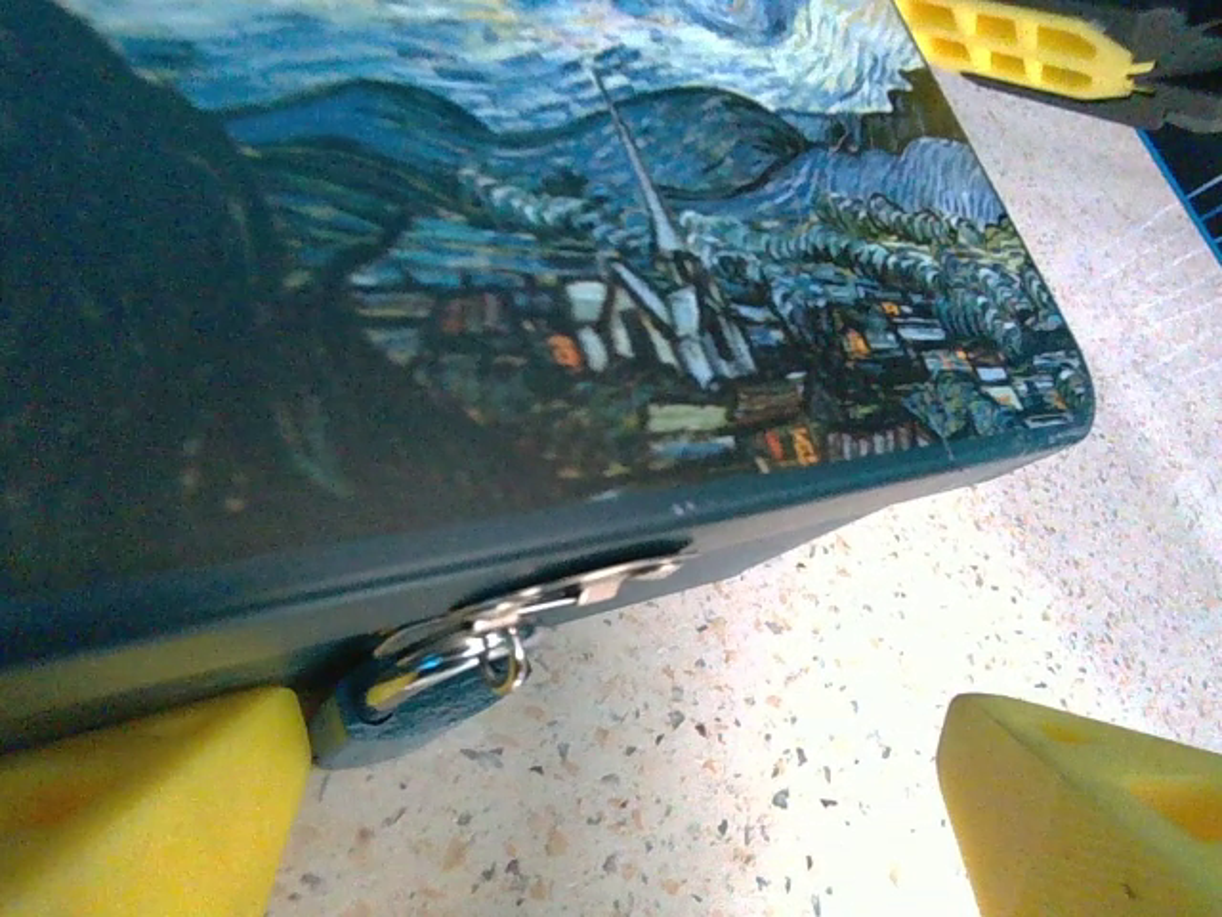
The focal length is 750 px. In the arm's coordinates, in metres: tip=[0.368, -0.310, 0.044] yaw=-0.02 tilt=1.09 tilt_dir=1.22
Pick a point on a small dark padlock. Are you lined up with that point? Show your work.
Small dark padlock: pixel (392, 707)
Where the gripper would land, going straight down: (516, 759)
Offset right in the image ≈ -0.028 m
Offset up in the image ≈ 0.000 m
Image right, in the arm's axes = (cos(yaw), sin(yaw)) = (cos(-0.02), sin(-0.02)) = (1.000, -0.020)
Image up, in the arm's axes = (-sin(yaw), cos(yaw)) = (0.020, 1.000)
Move = offset right × image right + offset up × image up = -0.028 × (1.000, -0.020) + 0.000 × (0.020, 1.000) = (-0.028, 0.001) m
Goal = tip + move = (0.368, -0.310) + (-0.028, 0.001) = (0.340, -0.309) m
Distance to move = √((-0.028)² + 0.001²) = 0.028 m
Lined up (within 0.02 m)? 0.028 ≥ 0.02, so no
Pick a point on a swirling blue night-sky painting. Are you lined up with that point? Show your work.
Swirling blue night-sky painting: pixel (631, 287)
Where the gripper would land, going straight down: (516, 759)
Offset right in the image ≈ -0.026 m (measured in the arm's xy plane; from this camera angle, the point appears right of the landing spot)
Offset up in the image ≈ 0.026 m
Image right, in the arm's axes = (cos(yaw), sin(yaw)) = (cos(-0.02), sin(-0.02)) = (1.000, -0.020)
Image up, in the arm's axes = (-sin(yaw), cos(yaw)) = (0.020, 1.000)
Move = offset right × image right + offset up × image up = -0.026 × (1.000, -0.020) + 0.026 × (0.020, 1.000) = (-0.025, 0.027) m
Goal = tip + move = (0.368, -0.310) + (-0.025, 0.027) = (0.343, -0.283) m
Distance to move = √((-0.025)² + 0.027²) = 0.037 m
Lined up (within 0.02 m)? 0.037 ≥ 0.02, so no
